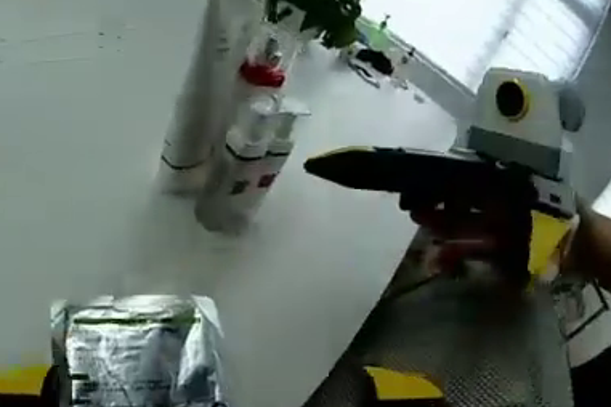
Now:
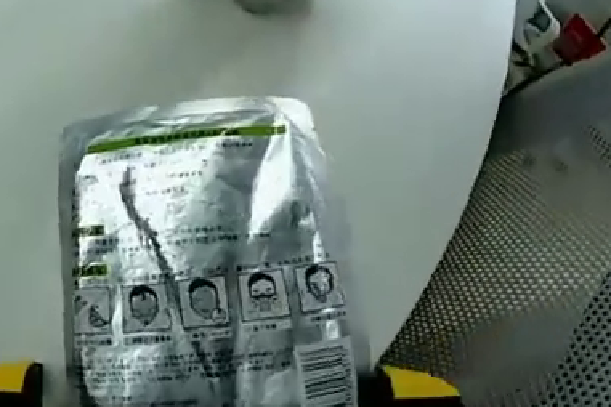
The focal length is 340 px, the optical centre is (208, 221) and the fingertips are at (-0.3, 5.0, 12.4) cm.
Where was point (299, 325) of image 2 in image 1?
out of view
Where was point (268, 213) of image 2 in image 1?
[189, 373]
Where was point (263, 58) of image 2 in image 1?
[205, 259]
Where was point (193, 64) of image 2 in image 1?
[156, 252]
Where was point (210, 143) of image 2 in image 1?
[154, 328]
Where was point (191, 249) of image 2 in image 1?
[145, 392]
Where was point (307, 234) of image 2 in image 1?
[211, 385]
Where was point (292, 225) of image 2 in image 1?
[203, 379]
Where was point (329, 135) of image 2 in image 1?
[234, 322]
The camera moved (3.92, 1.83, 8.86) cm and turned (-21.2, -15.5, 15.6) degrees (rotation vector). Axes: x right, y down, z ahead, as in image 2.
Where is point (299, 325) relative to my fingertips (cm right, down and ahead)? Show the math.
In image 1: out of view, so can't triangulate
Depth: about 11.8 cm
Right of the camera: about 3.4 cm
Down from the camera: about 3.8 cm
Offset = (right, down, depth) - fingertips = (3.4, 3.8, 11.8) - (-0.3, 5.0, 12.4) = (3.7, -1.2, -0.6) cm
Between the fingers? maybe
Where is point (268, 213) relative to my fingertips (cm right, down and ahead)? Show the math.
In image 1: (189, 373)
Lens distortion: small
Corrected for the turn = (189, 373) rotated by (21.2, 15.5, -15.6) degrees = (303, 229)
Disparity in x = 303 - 268 = 35 px
Pixels from centre = 303 - 208 = 95 px
Depth = (focal length * move right - pixels from centre * move ahead) / disparity = (340 * 3.92 - 95 * 8.86) / 35 = (1332.8 - 841.7) / 35 = 491.1 / 35 = 14.0 cm
Right of the camera = (x - centre x) * depth / focal length = (268 - 208) * 14.0 / 340 = 2.5 cm
Down from the camera = (y - centre y) * depth / focal length = (213 - 221) * 14.0 / 340 = -0.3 cm
Offset = (right, down, depth) - fingertips = (2.5, -0.3, 14.0) - (-0.3, 5.0, 12.4) = (2.8, -5.3, 1.6) cm
Between the fingers? no
